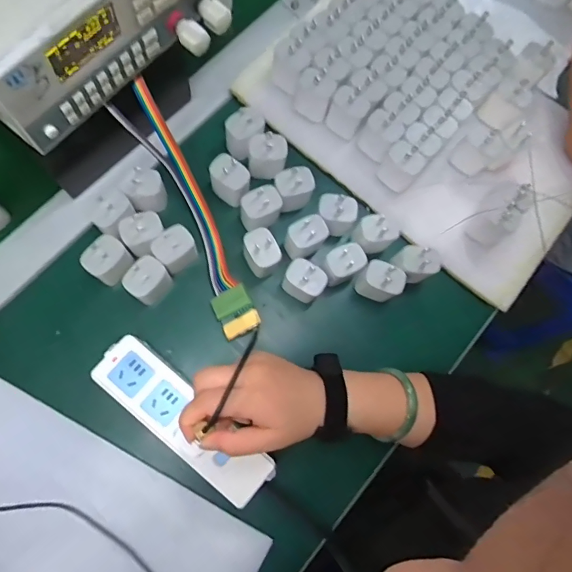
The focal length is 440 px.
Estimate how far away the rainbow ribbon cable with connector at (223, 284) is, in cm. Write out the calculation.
Opposite edges: (133, 80), (260, 324)
True span ≈ 28.3 cm
Apparent span = √((260 - 133)² + (324 - 80)²) = 275 px
Distance from the camera = focal length × true span / apparent span = 440 × 28.3 / 275 = 45.3 cm
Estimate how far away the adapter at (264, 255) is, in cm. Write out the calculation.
Opposite edges: (249, 231), (271, 273)
True span ≈ 5.0 cm
Apparent span = √((271 - 249)² + (273 - 231)²) = 47 px
Distance from the camera = focal length × true span / apparent span = 440 × 5.0 / 47 = 46.8 cm
